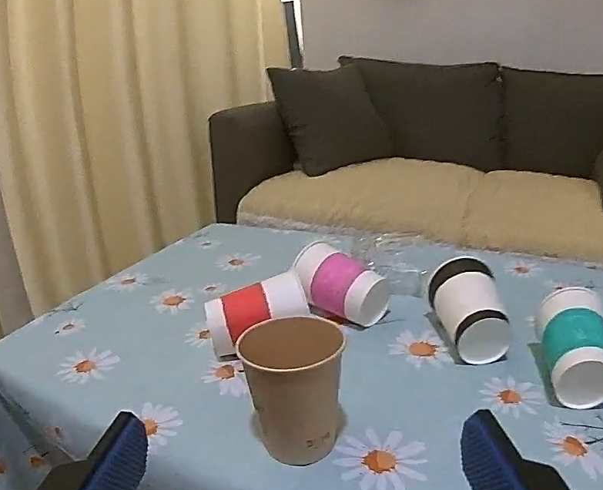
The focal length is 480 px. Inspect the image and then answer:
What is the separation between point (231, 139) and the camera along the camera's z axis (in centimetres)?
120.1

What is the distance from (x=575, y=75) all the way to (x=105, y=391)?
1484 millimetres

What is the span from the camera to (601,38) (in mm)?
1241

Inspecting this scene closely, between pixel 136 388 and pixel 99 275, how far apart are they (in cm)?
84.0

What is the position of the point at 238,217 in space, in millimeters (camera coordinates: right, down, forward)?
(-163, -72, 1223)

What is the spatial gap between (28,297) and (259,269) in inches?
24.34

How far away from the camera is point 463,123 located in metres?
1.397

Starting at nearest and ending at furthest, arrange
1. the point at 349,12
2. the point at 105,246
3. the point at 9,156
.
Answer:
1. the point at 9,156
2. the point at 105,246
3. the point at 349,12

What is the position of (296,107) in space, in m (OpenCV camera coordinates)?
(-0.015, -0.386, 1.288)

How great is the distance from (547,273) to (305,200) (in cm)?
66.3

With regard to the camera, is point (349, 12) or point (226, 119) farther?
point (349, 12)

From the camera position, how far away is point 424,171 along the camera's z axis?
128.4 cm

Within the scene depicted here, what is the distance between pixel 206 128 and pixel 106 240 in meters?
0.520

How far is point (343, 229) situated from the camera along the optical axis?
1.100 m

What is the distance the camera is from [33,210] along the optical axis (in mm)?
986

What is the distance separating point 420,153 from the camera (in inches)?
57.43

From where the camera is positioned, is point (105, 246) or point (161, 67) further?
point (161, 67)

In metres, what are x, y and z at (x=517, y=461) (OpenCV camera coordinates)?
(0.047, 0.045, 0.086)

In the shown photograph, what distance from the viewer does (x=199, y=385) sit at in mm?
403

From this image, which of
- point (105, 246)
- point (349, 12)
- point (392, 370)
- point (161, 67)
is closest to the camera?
point (392, 370)

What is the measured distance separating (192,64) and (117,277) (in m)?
0.962

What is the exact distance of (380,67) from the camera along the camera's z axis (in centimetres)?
148.2
